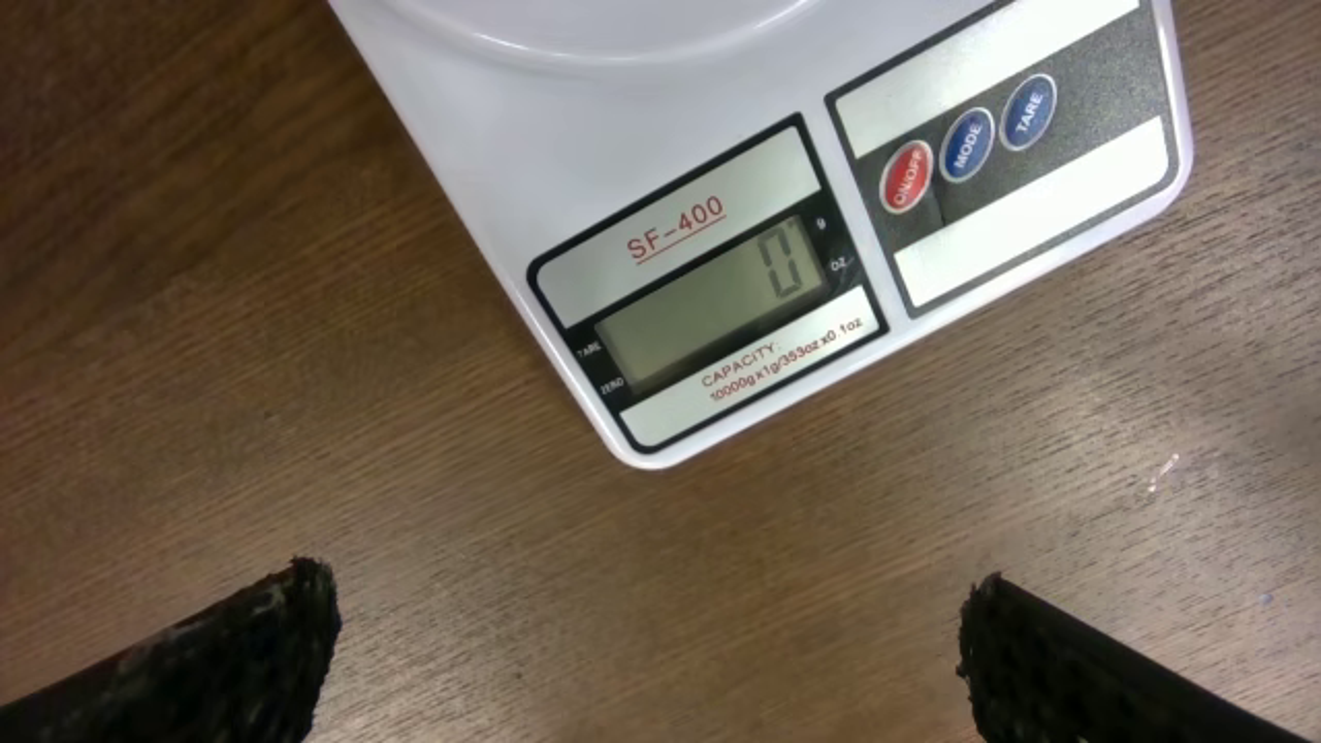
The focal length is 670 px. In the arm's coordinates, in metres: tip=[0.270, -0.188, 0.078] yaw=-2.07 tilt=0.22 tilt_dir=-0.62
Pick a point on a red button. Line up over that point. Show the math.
Red button: pixel (905, 178)
Spot straight below the gripper: (651, 439)
Gap right in the picture: about 0.056 m
Gap up in the picture: about 0.062 m
Picture right, in the arm's axes = (cos(yaw), sin(yaw)) = (cos(-2.07), sin(-2.07)) = (-0.479, -0.878)
Picture up, in the arm's axes = (-sin(yaw), cos(yaw)) = (0.878, -0.479)
Move = gap right * picture right + gap up * picture up = 0.056 * (-0.479, -0.878) + 0.062 * (0.878, -0.479) = (0.028, -0.079) m
Target = tip + move = (0.270, -0.188) + (0.028, -0.079) = (0.298, -0.267) m
Distance to move = sqrt(0.028^2 + (-0.079)^2) = 0.084 m
Lined up already (within 0.02 m)? 0.084 >= 0.02, so no
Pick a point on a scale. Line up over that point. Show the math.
Scale: pixel (758, 178)
Spot straight below the gripper: (651, 439)
Gap right in the picture: about 0.023 m
Gap up in the picture: about 0.062 m
Picture right, in the arm's axes = (cos(yaw), sin(yaw)) = (cos(-2.07), sin(-2.07)) = (-0.479, -0.878)
Picture up, in the arm's axes = (-sin(yaw), cos(yaw)) = (0.878, -0.479)
Move = gap right * picture right + gap up * picture up = 0.023 * (-0.479, -0.878) + 0.062 * (0.878, -0.479) = (0.043, -0.050) m
Target = tip + move = (0.270, -0.188) + (0.043, -0.050) = (0.313, -0.238) m
Distance to move = sqrt(0.043^2 + (-0.050)^2) = 0.066 m
Lined up already (within 0.02 m)? 0.066 >= 0.02, so no
